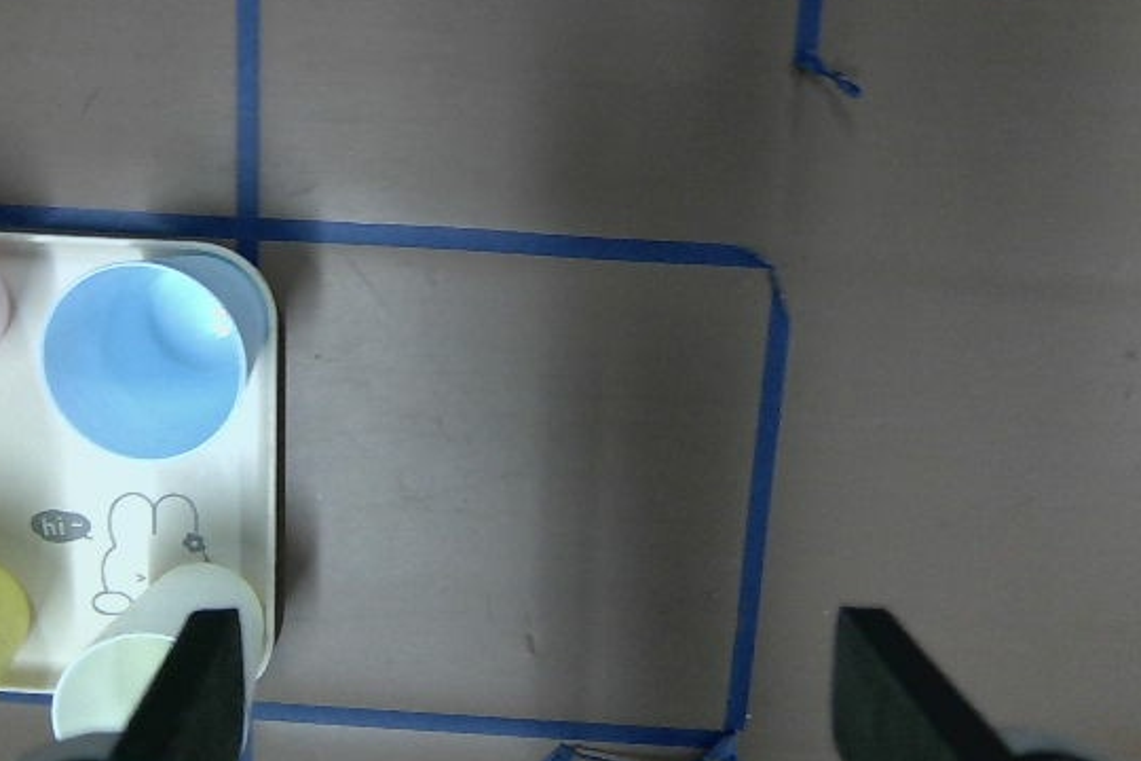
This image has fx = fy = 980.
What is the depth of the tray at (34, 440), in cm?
48.0
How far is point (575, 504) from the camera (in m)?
0.457
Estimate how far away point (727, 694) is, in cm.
47.3
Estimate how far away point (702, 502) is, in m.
0.456
